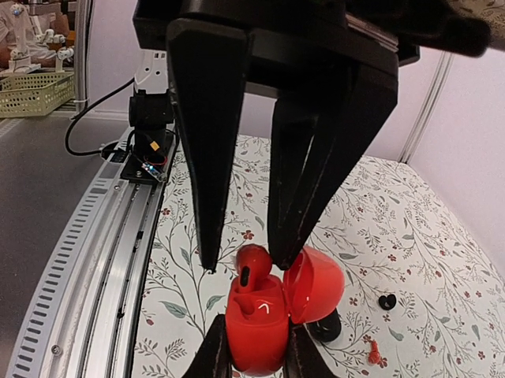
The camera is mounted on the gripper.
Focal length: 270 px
[request] Along the viewing direction, how far away is the red earbud seen at (253, 263)?
[reply] Approx. 3.8in
[request] How far would I have to move to get from the red earbud seen at (253, 263) to the red hinged charging case seen at (309, 291) in a straight line?
[reply] Approx. 1.1in
[request] Edge to edge, how wide is the red earbud seen at (253, 263)?
[reply] Approx. 0.5in
